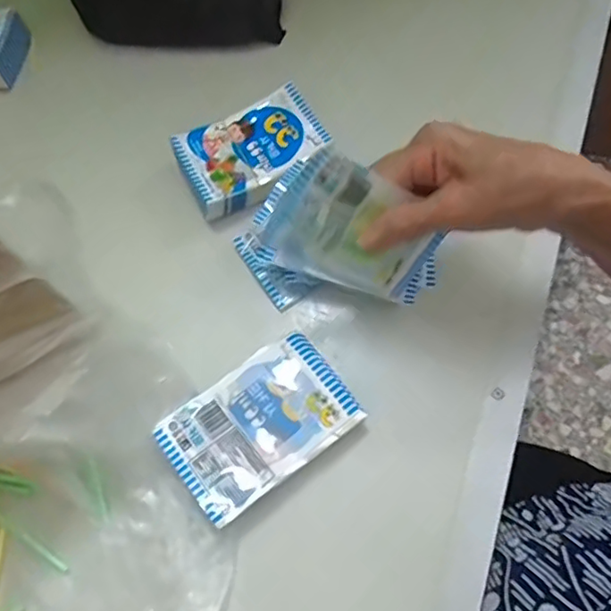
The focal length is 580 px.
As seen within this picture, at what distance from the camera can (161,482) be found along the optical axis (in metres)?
0.355

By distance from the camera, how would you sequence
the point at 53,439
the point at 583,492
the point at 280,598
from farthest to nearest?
the point at 583,492, the point at 280,598, the point at 53,439

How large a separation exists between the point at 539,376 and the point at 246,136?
0.792m

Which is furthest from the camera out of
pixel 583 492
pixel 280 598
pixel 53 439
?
pixel 583 492

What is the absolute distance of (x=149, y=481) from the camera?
35.6cm

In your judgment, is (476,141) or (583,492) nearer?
(476,141)

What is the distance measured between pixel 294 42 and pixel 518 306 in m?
0.366

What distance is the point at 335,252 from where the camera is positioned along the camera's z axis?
0.344 metres

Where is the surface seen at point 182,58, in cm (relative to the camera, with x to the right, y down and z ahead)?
(-10.7, -21.5, 50.5)

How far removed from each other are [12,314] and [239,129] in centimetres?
22.1

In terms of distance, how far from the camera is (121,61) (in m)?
0.508

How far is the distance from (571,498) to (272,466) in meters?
0.251

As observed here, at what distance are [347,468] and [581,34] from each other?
400mm

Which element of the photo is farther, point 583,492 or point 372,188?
point 583,492

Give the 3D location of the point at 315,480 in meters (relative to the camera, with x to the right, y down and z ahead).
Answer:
(0.006, 0.109, 0.363)

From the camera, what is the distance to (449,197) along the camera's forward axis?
310mm

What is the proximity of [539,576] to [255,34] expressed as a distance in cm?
47.1

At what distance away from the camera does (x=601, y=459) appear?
3.172ft

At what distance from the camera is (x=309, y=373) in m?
0.357

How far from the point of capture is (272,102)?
17.66 inches

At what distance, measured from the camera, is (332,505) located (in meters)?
0.364

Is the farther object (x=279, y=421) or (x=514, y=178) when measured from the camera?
(x=279, y=421)

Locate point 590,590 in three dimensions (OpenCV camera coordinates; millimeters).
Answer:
(171, 171, 349)
